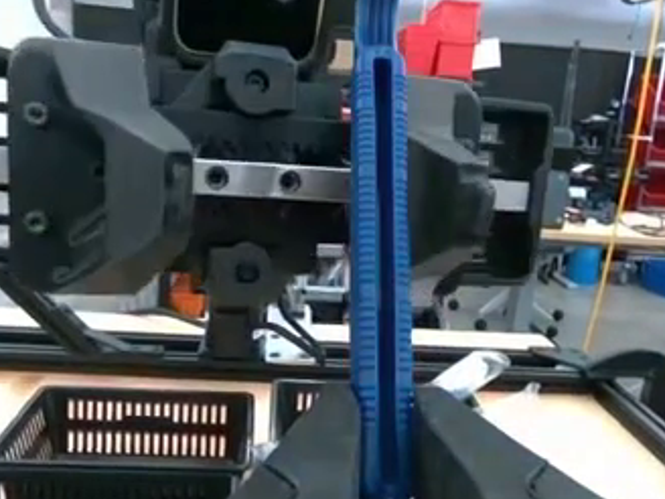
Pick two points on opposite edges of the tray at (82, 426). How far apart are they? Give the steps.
Physical size ≈ 15.8 cm
Edges: (11, 425), (250, 430)
Apparent size = sqrt((250 - 11)^2 + (430 - 425)^2) = 239 px
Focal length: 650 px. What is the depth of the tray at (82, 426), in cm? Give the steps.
Depth = focal length * physical size / apparent size = 650 * 15.8 / 239 = 43.0 cm
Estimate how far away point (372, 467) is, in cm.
9.9
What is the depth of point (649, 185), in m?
3.52
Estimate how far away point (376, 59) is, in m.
0.12
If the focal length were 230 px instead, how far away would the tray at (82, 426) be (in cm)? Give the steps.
Depth = focal length * physical size / apparent size = 230 * 15.8 / 239 = 15.2 cm
